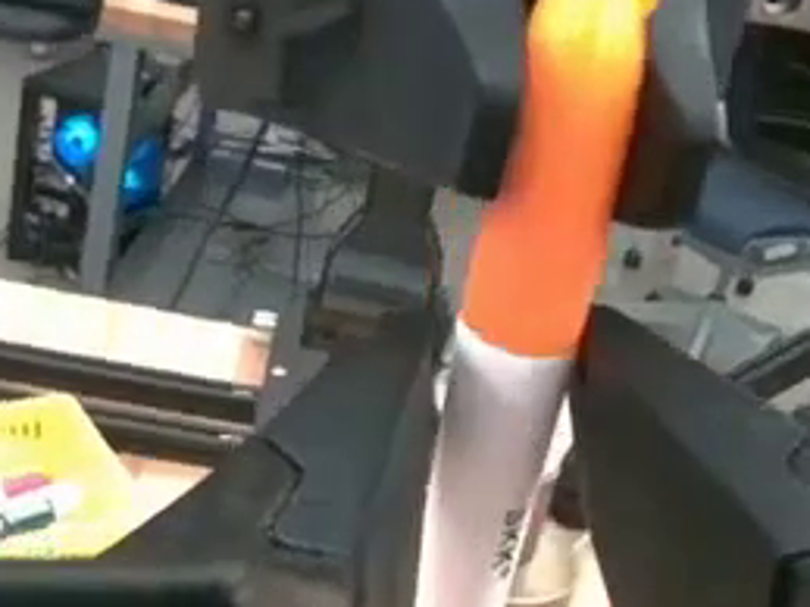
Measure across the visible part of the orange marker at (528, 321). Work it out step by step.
Actual size: about 1.2 cm
Edge pixels: (463, 306), (579, 334)
Size in the image = sqrt((579 - 463)^2 + (334 - 306)^2) = 119 px
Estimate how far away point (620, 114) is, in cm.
9.0
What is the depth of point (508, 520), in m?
0.111
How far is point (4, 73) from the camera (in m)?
3.995
